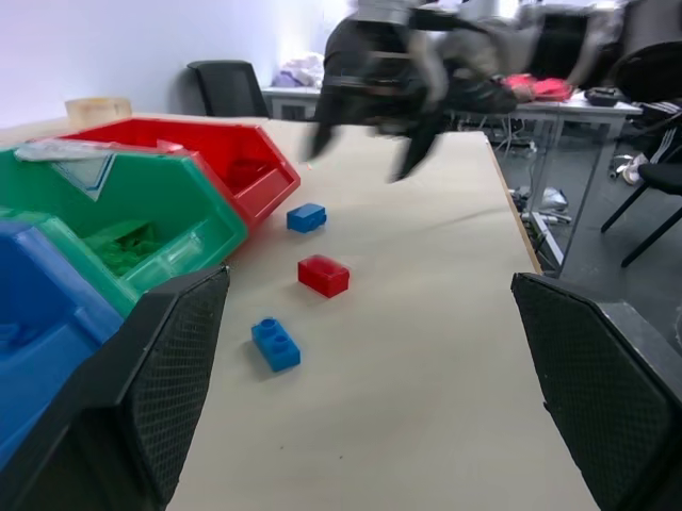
Which one is more distant from the lens: point <231, 225> or point <189, 347>?
=> point <231, 225>
How much more remote from the camera is point <322, 287> than point <111, 322>? Report lengths in millimeters. Number only.
=> 103
distance point <189, 347> and point <648, 91>
Report lengths in millimeters. Number only.
=> 381
Depth reading at point <539, 53>? Report lengths in millimeters. Number only.
=> 328
How far does the camera sit from point <648, 91>? Report lengths in millimeters. Number only.
=> 314
Determine whether point <39, 369> is located at a distance greater than 70 mm from the camera. (Y/N)
=> Y
